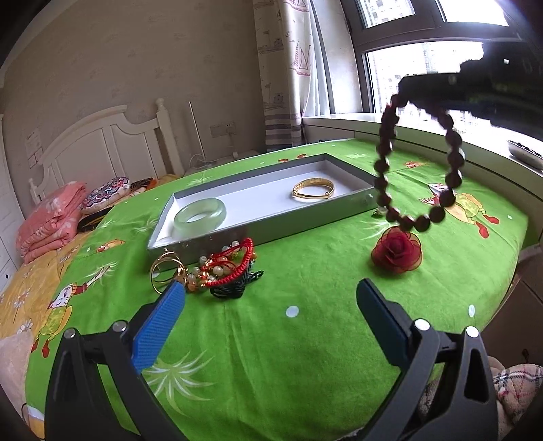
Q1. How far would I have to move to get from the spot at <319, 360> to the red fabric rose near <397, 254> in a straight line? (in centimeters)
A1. It comes to 11 cm.

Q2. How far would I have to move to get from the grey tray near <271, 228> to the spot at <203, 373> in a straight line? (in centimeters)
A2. It comes to 15 cm.

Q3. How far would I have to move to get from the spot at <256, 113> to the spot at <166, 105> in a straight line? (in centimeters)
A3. It comes to 65 cm.

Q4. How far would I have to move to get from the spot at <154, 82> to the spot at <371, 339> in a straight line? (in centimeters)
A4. It comes to 164 cm.

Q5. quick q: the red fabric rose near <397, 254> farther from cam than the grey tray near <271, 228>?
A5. Nope.

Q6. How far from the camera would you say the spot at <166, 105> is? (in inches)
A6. Approximately 45 in.

